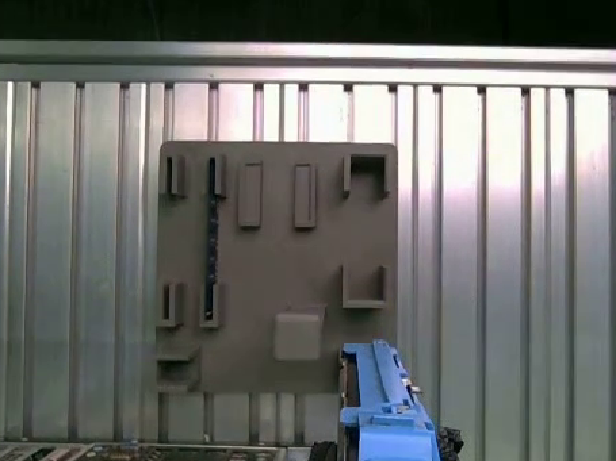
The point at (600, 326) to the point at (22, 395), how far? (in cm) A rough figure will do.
Around 51 centimeters
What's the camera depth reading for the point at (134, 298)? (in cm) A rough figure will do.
Around 48 centimeters
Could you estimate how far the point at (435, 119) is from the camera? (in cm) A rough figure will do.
Around 47 centimeters
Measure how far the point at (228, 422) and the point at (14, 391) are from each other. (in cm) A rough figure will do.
Around 19 centimeters
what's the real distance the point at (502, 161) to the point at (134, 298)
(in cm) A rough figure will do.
Around 35 centimeters
